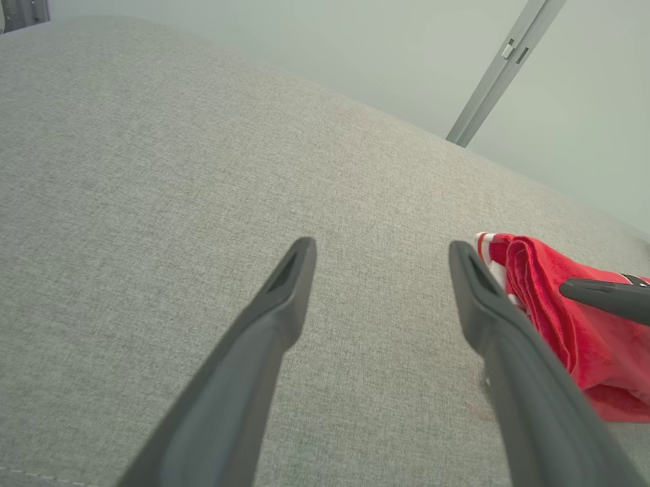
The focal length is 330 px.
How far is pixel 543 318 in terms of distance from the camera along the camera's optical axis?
206 mm

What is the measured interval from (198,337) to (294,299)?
12.7 centimetres

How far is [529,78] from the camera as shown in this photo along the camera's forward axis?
651 mm

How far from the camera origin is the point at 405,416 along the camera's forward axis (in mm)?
193

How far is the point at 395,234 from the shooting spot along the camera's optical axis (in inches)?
10.75

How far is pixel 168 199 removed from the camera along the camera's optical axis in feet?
0.767

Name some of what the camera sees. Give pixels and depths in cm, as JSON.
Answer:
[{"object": "garment", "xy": [611, 352], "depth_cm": 19.2}]

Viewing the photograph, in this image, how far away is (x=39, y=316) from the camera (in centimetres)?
17.7

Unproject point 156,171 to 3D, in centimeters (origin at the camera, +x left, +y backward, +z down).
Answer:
(11.7, -24.6, -5.1)

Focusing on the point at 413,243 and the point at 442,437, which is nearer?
the point at 442,437

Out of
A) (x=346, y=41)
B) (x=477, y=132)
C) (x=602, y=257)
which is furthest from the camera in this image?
(x=477, y=132)

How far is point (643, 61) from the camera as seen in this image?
0.577m

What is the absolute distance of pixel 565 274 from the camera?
0.224 m

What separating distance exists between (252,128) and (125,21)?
24.4 cm

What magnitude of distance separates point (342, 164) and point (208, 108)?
132 millimetres

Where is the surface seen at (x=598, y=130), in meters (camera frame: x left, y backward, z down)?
(-0.650, -0.689, -0.270)

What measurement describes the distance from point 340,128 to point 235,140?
126 millimetres

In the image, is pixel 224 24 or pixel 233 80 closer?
pixel 233 80
